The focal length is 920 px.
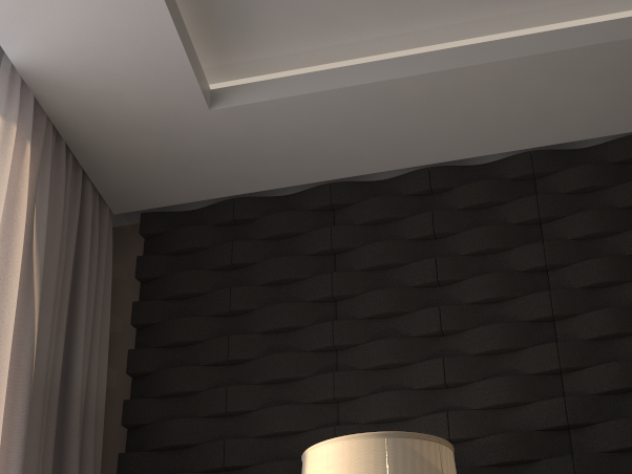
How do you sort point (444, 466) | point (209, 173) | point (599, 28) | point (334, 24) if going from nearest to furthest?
point (444, 466) → point (599, 28) → point (334, 24) → point (209, 173)

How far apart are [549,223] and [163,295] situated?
4.96 feet

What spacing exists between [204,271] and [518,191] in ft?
4.12

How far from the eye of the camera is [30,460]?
290cm

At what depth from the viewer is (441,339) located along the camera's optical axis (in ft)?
10.8

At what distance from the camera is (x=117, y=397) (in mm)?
3628

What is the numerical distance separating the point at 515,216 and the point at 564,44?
691mm

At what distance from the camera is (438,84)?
3161mm

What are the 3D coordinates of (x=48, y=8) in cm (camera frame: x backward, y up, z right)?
(-289, 67, -78)

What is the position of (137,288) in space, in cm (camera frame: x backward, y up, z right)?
(-384, -21, -71)

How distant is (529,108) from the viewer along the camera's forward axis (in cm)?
327

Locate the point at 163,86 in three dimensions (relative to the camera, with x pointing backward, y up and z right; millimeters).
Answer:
(-3200, 500, -499)

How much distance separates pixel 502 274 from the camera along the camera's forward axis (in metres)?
3.28

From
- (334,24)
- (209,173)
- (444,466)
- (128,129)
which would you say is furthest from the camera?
(209,173)

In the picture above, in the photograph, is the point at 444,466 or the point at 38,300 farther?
the point at 38,300

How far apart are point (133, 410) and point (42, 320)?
56cm

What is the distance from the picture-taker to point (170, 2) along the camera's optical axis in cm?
291

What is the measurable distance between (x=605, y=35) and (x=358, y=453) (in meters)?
1.60

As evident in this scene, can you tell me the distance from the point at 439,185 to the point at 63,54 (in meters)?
1.39

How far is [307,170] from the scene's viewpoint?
11.9 feet

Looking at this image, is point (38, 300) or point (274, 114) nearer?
point (38, 300)

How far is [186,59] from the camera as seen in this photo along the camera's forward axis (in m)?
3.08
